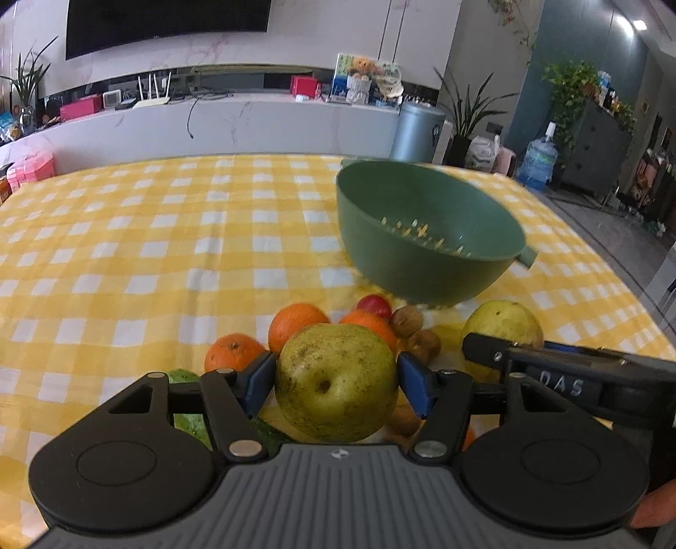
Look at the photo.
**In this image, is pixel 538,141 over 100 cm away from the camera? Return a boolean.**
true

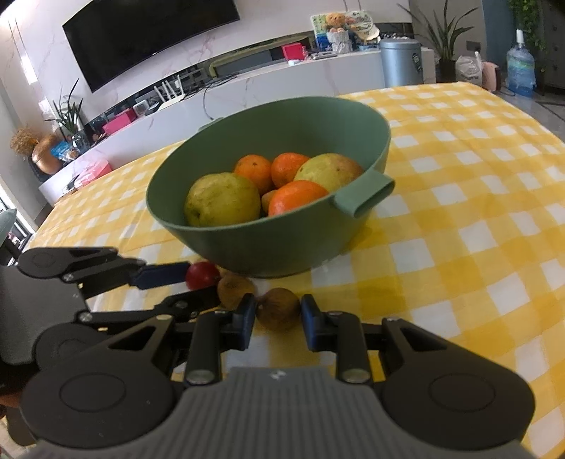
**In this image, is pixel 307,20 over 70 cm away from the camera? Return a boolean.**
true

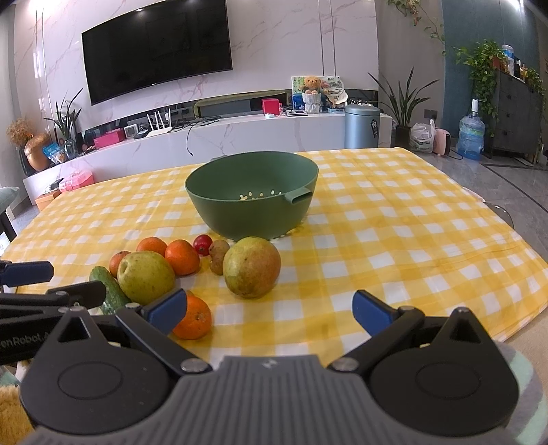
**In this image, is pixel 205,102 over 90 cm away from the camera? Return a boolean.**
true

